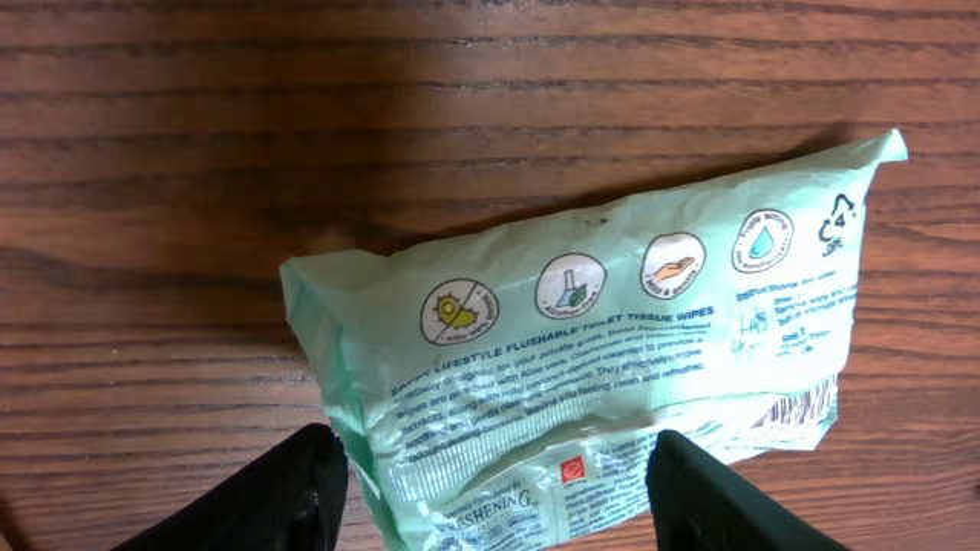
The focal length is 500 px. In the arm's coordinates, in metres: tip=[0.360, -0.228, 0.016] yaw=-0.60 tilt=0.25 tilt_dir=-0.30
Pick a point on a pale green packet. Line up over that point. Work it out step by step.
Pale green packet: at (559, 334)
Where the gripper would land: (486, 452)
Offset right in the image ≈ 0.012 m
Offset up in the image ≈ 0.024 m
Image right, in the arm's axes = (cos(yaw), sin(yaw)) = (cos(-0.60), sin(-0.60)) = (0.825, -0.565)
Image up, in the arm's axes = (-sin(yaw), cos(yaw)) = (0.565, 0.825)
Move = offset right * image right + offset up * image up = 0.012 * (0.825, -0.565) + 0.024 * (0.565, 0.825) = (0.023, 0.013) m
Target = tip + move = (0.360, -0.228) + (0.023, 0.013) = (0.383, -0.215) m
Distance to move = sqrt(0.023^2 + 0.013^2) = 0.026 m
Lined up before moving (within 0.02 m)? 0.026 >= 0.02, so no
